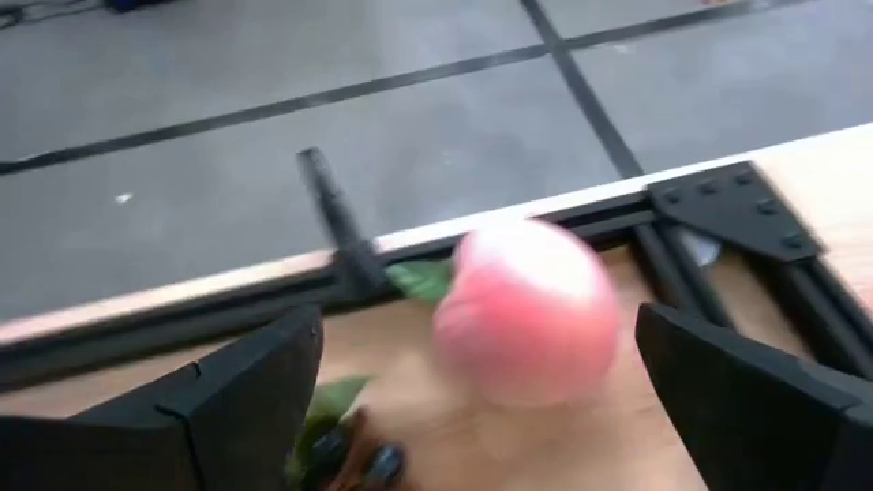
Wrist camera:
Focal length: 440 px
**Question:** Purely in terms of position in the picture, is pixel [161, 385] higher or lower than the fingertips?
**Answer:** lower

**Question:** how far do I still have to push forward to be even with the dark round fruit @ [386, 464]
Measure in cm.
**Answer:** 3.0

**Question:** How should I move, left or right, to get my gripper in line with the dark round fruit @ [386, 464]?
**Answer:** left

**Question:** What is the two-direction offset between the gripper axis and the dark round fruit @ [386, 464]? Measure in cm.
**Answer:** left by 3.3, down by 8.0

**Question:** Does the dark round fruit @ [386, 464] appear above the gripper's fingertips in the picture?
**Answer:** no

